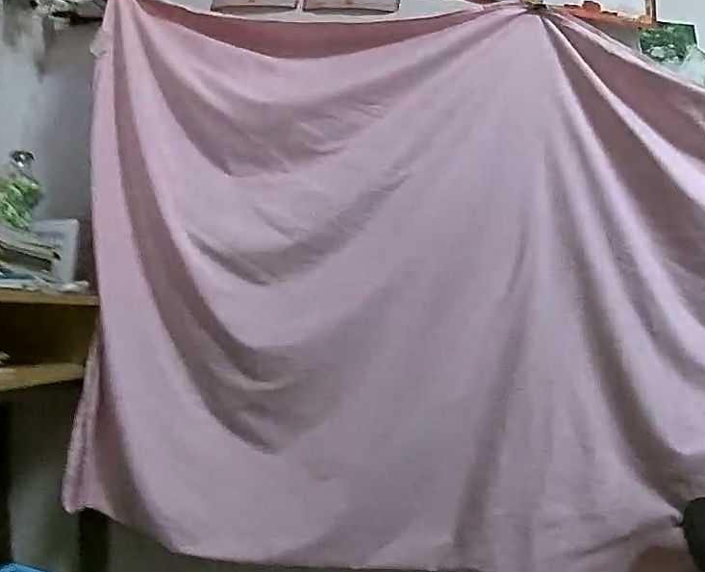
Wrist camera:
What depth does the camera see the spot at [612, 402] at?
~103.1 centimeters
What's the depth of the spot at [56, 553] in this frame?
~114.5 centimeters
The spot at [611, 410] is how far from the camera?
~103.0 centimeters
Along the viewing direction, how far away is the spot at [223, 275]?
~107.4 centimeters
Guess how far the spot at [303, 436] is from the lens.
~107.0 centimeters
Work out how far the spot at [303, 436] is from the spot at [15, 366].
~55.7 centimeters
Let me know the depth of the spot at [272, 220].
~109.2 centimeters
